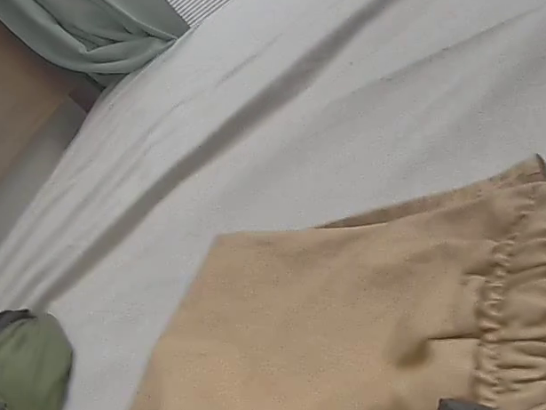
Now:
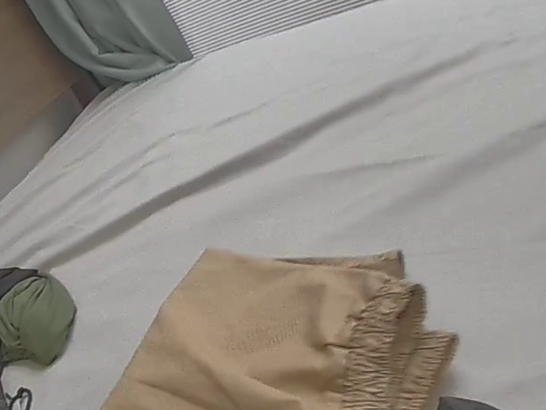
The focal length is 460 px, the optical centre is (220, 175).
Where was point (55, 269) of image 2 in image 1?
[53, 302]
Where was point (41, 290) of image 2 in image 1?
[26, 336]
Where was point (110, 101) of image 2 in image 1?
[111, 98]
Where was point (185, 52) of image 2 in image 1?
[181, 25]
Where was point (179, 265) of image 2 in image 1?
[191, 266]
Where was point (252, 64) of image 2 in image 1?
[253, 9]
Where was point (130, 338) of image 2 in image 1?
[135, 389]
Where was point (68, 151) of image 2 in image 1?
[73, 162]
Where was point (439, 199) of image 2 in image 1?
out of view
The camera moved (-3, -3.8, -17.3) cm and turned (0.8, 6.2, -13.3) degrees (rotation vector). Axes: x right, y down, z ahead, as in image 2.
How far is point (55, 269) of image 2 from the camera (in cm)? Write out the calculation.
Same point in image 1: (53, 302)
Lens distortion: too large to triangulate
Depth by eye ≈ 65.2 cm
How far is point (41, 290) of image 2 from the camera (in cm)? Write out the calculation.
Same point in image 1: (26, 336)
Lens distortion: too large to triangulate
Depth by eye ≈ 55.3 cm
